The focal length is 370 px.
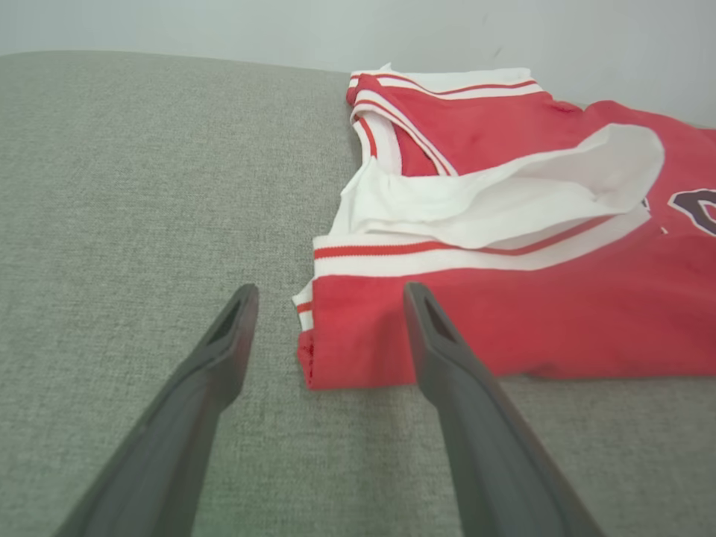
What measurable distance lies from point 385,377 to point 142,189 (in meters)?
0.144

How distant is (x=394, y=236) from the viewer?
0.461 feet

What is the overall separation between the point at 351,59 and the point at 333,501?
52.5 cm

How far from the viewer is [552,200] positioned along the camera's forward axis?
14.4cm

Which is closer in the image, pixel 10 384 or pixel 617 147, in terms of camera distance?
pixel 10 384

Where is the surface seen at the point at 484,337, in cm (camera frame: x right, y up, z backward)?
(4.5, -2.4, -13.0)

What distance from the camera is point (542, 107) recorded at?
0.934ft

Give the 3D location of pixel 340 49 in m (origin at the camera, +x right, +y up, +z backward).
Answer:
(-0.024, 0.291, -0.483)

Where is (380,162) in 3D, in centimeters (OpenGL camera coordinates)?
(1.1, 5.5, -19.1)

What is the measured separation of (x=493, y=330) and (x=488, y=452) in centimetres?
7.4

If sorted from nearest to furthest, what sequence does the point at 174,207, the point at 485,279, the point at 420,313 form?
the point at 420,313, the point at 485,279, the point at 174,207

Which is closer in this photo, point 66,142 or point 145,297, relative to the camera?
point 145,297

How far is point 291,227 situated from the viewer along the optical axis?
0.542 ft

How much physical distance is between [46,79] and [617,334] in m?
0.386

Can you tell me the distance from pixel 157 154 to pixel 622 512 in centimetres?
25.2

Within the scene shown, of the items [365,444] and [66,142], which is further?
[66,142]

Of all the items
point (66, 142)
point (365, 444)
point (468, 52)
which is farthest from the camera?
point (468, 52)

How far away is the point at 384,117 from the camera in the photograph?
0.216 metres

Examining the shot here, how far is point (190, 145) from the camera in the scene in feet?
0.645

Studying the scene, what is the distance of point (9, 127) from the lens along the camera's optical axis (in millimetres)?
193

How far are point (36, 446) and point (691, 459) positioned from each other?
22.2 centimetres

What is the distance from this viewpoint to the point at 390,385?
126 mm

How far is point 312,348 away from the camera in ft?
0.402
